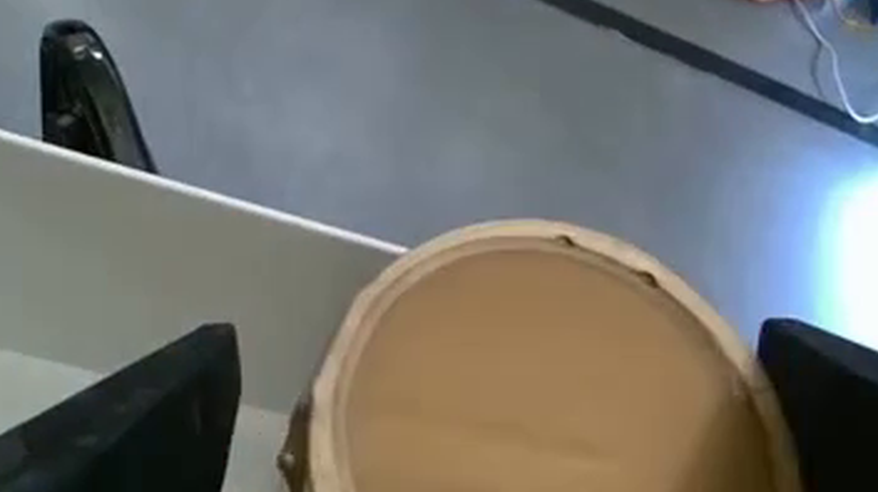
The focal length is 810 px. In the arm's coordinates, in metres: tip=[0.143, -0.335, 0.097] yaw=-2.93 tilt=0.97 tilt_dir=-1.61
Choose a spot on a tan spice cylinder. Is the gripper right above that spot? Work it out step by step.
Tan spice cylinder: pixel (533, 431)
Where the gripper would land: (494, 362)
Offset right in the image ≈ 0.004 m
Offset up in the image ≈ -0.010 m
Image right, in the arm's axes = (cos(yaw), sin(yaw)) = (cos(-2.93), sin(-2.93)) = (-0.978, -0.210)
Image up, in the arm's axes = (-sin(yaw), cos(yaw)) = (0.210, -0.978)
Move = offset right × image right + offset up × image up = 0.004 × (-0.978, -0.210) + (-0.010) × (0.210, -0.978) = (-0.006, 0.009) m
Target = tip + move = (0.143, -0.335) + (-0.006, 0.009) = (0.137, -0.326) m
Distance to move = √((-0.006)² + 0.009²) = 0.011 m
Lined up (within 0.02 m)? 0.011 < 0.02, so yes
